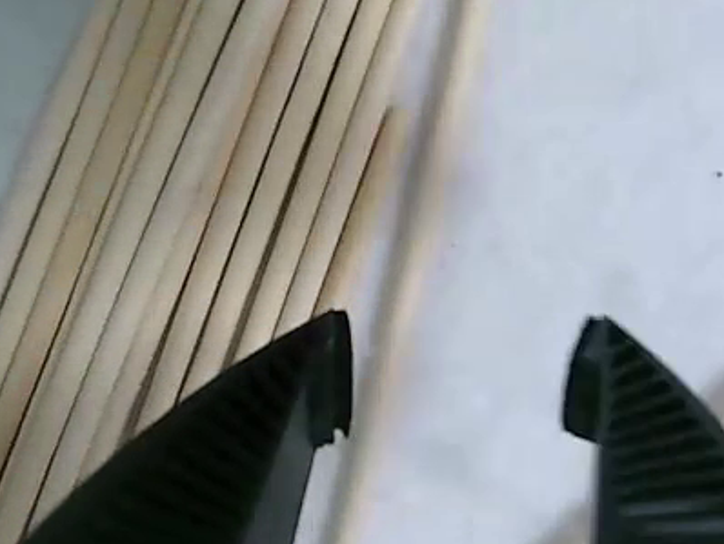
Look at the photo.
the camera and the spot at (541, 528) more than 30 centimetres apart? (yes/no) No.
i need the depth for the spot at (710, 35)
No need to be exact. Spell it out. Fourteen centimetres.
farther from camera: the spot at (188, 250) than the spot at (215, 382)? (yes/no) Yes.
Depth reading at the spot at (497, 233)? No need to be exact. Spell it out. Fifteen centimetres.
